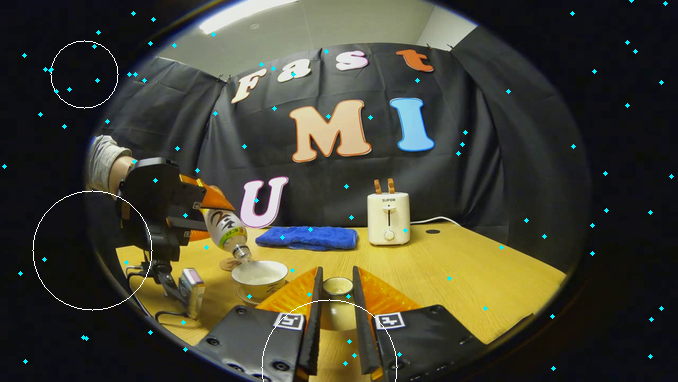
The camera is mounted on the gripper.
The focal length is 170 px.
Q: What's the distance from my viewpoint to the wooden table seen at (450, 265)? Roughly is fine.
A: Roughly 0.30 m
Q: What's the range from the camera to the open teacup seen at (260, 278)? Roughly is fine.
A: Roughly 0.22 m
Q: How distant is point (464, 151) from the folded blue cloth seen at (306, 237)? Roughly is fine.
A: Roughly 0.81 m
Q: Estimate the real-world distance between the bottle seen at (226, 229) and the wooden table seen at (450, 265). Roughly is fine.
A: Roughly 0.48 m
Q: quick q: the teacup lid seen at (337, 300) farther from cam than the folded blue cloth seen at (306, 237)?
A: No
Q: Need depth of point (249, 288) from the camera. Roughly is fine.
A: Roughly 0.18 m
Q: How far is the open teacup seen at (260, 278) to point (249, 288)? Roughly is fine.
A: Roughly 0.04 m
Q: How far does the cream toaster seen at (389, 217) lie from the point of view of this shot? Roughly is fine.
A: Roughly 0.49 m
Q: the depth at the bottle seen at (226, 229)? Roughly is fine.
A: Roughly 0.25 m
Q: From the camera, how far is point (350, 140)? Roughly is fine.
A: Roughly 0.75 m
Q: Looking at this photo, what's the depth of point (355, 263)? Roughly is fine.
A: Roughly 0.39 m
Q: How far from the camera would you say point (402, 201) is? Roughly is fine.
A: Roughly 0.49 m
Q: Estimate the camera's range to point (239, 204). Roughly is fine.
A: Roughly 0.91 m
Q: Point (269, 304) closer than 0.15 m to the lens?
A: Yes
